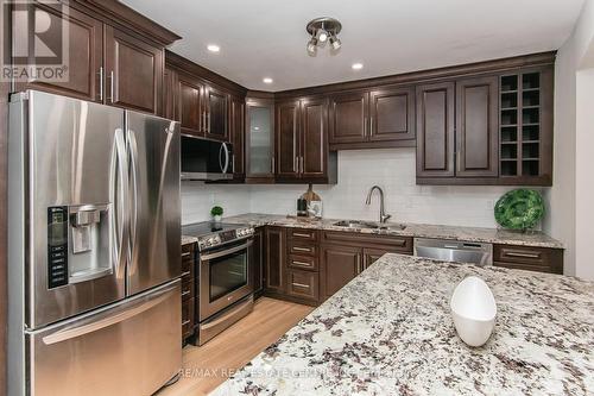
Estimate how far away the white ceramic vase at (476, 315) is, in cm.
88.7
